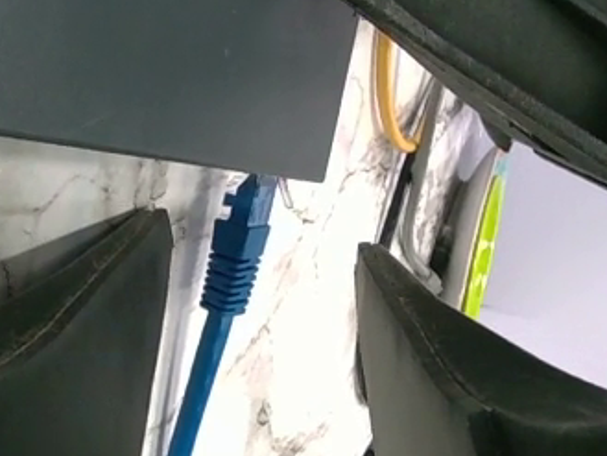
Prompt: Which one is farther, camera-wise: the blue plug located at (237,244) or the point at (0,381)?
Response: blue plug located at (237,244)

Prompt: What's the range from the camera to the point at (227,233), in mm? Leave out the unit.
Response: 165

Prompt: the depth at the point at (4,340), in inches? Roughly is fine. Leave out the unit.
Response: 4

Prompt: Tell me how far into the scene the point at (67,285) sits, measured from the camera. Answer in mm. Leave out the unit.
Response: 117

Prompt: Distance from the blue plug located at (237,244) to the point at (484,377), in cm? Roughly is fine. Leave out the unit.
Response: 9

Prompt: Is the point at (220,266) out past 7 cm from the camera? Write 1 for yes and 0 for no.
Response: 1

